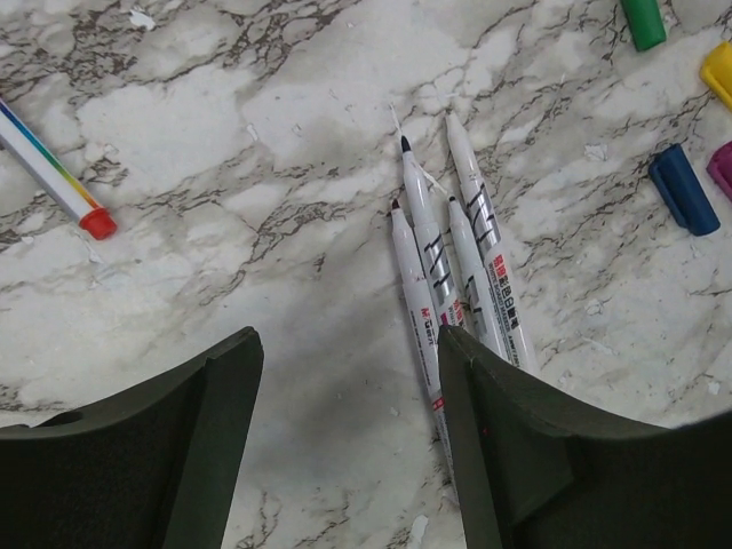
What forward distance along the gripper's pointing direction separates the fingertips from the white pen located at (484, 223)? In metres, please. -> 0.050 m
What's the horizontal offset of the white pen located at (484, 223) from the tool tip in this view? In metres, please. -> Right 0.053 m
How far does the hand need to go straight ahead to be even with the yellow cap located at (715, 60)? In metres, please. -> 0.121 m
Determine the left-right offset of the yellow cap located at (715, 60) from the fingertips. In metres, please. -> Right 0.163 m
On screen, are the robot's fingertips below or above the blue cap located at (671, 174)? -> Below
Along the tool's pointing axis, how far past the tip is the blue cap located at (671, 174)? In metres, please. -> 0.076 m
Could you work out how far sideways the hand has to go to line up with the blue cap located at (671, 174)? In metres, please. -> Right 0.139 m
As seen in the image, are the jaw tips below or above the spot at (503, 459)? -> Above
